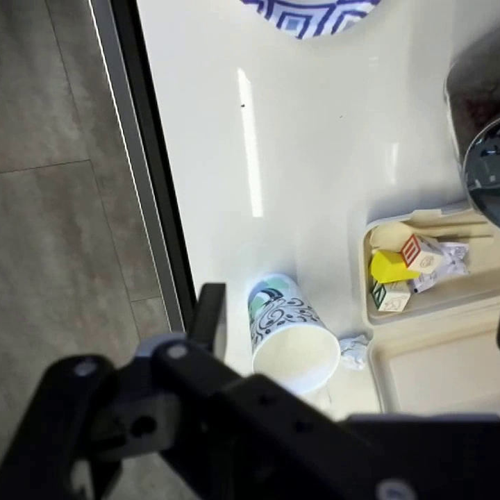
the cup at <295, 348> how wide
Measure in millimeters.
That'd be about 76 millimeters.
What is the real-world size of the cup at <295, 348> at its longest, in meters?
Somewhere around 0.122 meters.
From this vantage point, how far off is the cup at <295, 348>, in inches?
Its depth is about 19.6 inches.
